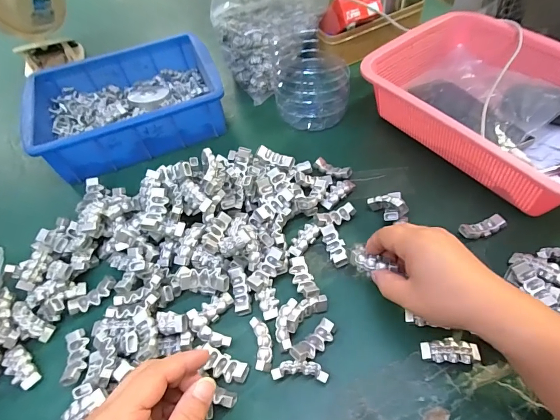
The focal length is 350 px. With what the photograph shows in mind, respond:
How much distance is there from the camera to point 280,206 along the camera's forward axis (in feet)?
1.283

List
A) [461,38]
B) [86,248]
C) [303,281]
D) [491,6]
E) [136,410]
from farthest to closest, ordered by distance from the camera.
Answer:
1. [491,6]
2. [461,38]
3. [86,248]
4. [303,281]
5. [136,410]

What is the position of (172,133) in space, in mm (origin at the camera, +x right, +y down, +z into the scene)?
(-141, -101, 475)

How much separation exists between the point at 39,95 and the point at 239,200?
35.0cm

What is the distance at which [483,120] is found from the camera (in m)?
0.396

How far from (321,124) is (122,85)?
314 mm

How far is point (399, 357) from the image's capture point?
30.7 centimetres

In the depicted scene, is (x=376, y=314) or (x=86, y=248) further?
(x=86, y=248)

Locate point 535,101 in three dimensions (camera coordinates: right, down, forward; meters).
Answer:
(0.300, -0.127, 0.397)

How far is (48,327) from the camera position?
1.155ft

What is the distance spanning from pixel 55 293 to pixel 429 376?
1.197 feet

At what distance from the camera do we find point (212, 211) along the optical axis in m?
0.389

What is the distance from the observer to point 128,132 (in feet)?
1.472

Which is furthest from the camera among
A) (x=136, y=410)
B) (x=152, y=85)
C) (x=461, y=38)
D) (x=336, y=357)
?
(x=152, y=85)

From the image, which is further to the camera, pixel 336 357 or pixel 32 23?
pixel 32 23

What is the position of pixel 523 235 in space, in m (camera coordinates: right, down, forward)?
(0.264, 0.028, 0.366)

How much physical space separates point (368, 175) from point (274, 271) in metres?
0.177

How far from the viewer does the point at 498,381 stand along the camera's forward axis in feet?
0.951

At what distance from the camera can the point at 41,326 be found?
1.150ft

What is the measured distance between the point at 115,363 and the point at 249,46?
1.432ft

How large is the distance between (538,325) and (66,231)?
0.459 metres

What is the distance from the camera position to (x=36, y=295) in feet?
1.192

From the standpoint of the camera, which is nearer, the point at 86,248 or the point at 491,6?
the point at 86,248
